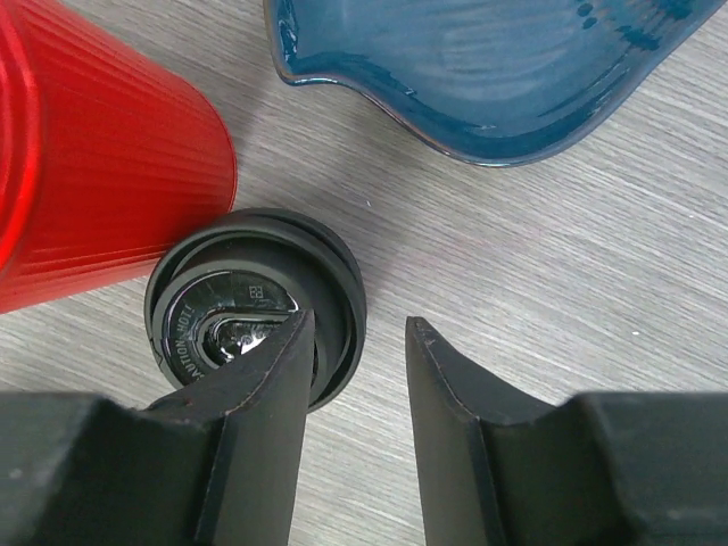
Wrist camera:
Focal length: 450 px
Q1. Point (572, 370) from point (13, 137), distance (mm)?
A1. 247 mm

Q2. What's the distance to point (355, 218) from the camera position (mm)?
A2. 228 mm

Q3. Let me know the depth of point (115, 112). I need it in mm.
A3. 124 mm

